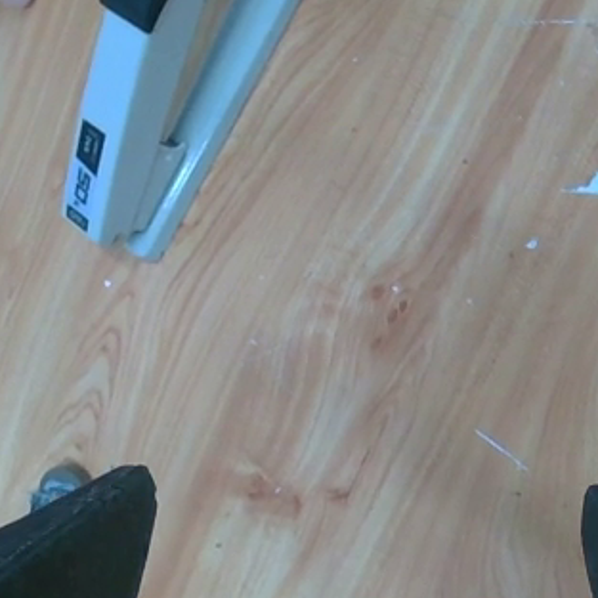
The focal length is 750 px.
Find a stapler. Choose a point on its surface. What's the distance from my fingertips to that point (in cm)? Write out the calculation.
Where the fingertips would meet: pixel (363, 493), depth: about 14.9 cm
Stapler: pixel (195, 6), depth: about 25.3 cm
Forward = object depth - fingertip depth = 25.3 - 14.9 = 10.4 cm
Right of the fingertips: about -5.8 cm
Down from the fingertips: about -15.3 cm
Total distance = sqrt(forward^2 + right^2 + down^2) = sqrt(10.4^2 + (-5.8)^2 + (-15.3)^2) = 19.4 cm
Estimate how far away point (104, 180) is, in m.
0.274
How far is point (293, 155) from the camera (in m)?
0.287
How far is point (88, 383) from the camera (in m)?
0.334
